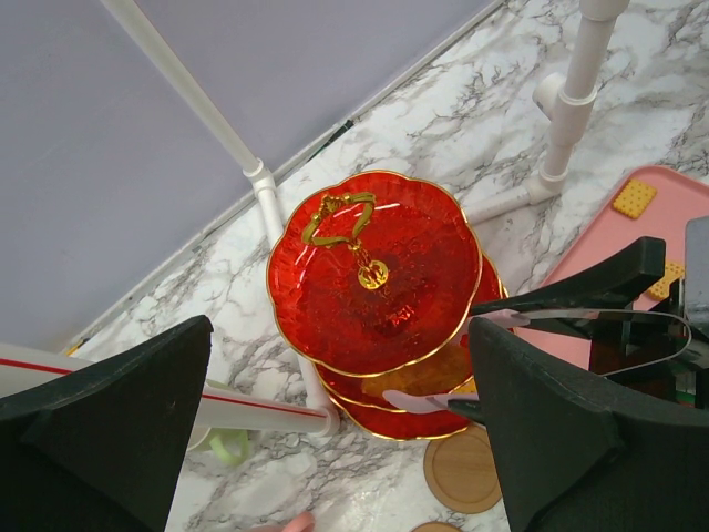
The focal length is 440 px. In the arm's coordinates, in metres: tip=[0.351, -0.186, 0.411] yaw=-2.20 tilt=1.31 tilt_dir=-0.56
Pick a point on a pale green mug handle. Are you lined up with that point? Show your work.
Pale green mug handle: at (229, 459)
Where the gripper would land if it went straight down: (436, 423)
Gap right in the image ≈ -0.226 m
Gap up in the image ≈ -0.036 m
Image right, in the arm's axes = (cos(yaw), sin(yaw)) = (cos(-2.20), sin(-2.20)) = (-0.589, -0.808)
Image up, in the arm's axes = (-sin(yaw), cos(yaw)) = (0.808, -0.589)
Move = gap right · image right + gap up · image up = -0.226 · (-0.589, -0.808) + (-0.036) · (0.808, -0.589) = (0.104, 0.204) m
New position = tip + move = (0.351, -0.186) + (0.104, 0.204) = (0.455, 0.018) m
Length of the move = √(0.104² + 0.204²) = 0.229 m
Lined up (within 0.02 m)? 0.229 ≥ 0.02, so no
